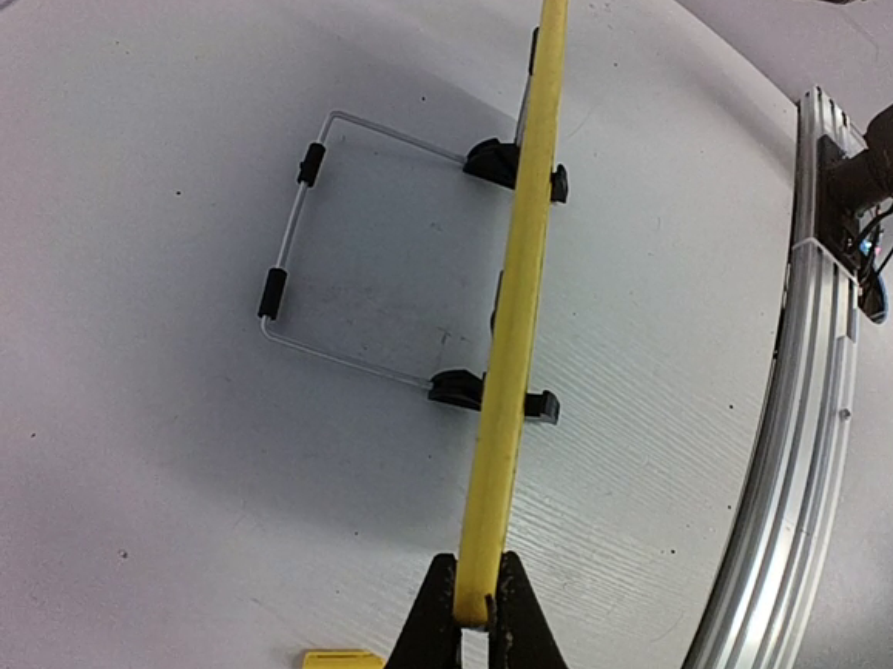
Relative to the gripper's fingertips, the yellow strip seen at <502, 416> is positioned 0 cm right, 4 cm up and 0 cm back.
